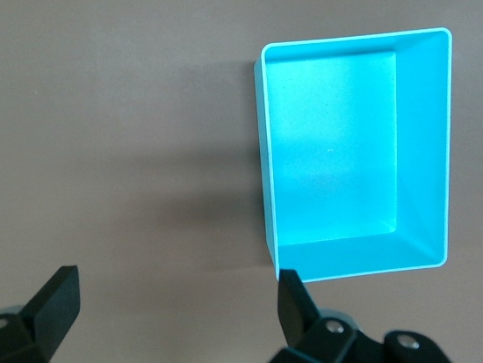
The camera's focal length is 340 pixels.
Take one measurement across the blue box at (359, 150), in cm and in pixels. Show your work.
Physical size ≈ 32.0 cm
Opposite edges: (351, 37), (368, 274)
Size in pixels = √((368 - 351)² + (274 - 37)²) = 238 px
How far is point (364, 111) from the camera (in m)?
0.531
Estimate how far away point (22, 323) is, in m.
0.111
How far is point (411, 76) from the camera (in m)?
0.492
